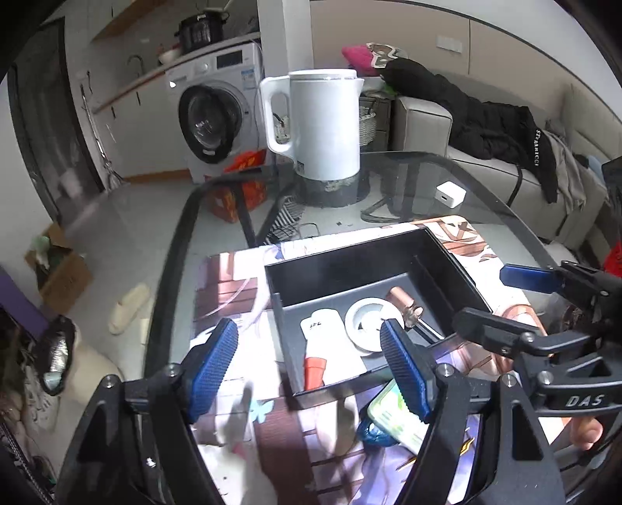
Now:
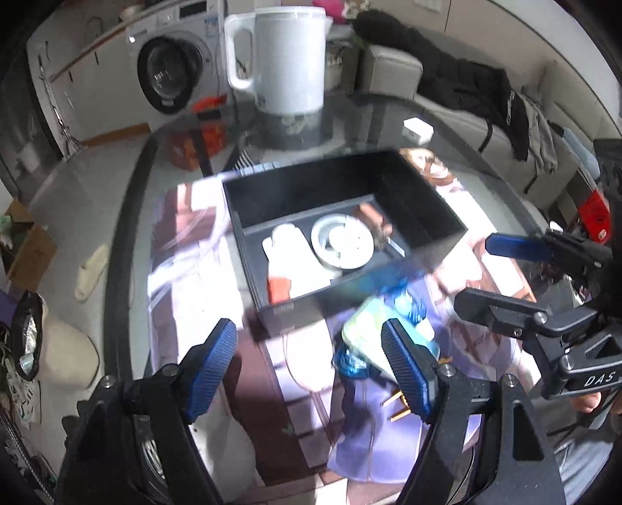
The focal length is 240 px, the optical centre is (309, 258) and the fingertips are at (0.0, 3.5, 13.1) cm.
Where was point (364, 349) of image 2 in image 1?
[387, 425]
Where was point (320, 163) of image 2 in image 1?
[356, 247]
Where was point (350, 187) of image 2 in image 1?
[383, 268]
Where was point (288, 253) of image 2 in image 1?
[325, 334]
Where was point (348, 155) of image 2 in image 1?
[382, 238]
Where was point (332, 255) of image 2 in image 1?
[365, 338]
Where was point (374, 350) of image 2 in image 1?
[395, 426]
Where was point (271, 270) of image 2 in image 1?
[308, 351]
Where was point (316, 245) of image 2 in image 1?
[350, 328]
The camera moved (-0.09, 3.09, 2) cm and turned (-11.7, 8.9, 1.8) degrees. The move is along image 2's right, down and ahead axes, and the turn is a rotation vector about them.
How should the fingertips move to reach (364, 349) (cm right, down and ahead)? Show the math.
Same point in image 1: (387, 425)
Lens distortion: too large to triangulate
Depth by eye ≈ 15.6 cm
Right of the camera ≈ 3.9 cm
Down from the camera ≈ 6.4 cm
Offset = (right, down, depth) - fingertips = (3.9, 6.4, 15.6) - (0.0, 3.5, 13.1) = (3.9, 2.9, 2.5) cm
If I closed now, would that point be between the fingertips? no
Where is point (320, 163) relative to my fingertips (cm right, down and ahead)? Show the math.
Same point in image 1: (356, 247)
Lens distortion: too large to triangulate
Depth by eye ≈ 20.5 cm
Right of the camera ≈ 1.0 cm
Down from the camera ≈ -8.6 cm
Offset = (right, down, depth) - fingertips = (1.0, -8.6, 20.5) - (0.0, 3.5, 13.1) = (1.0, -12.1, 7.4) cm
If I closed now, would that point be between the fingertips? no
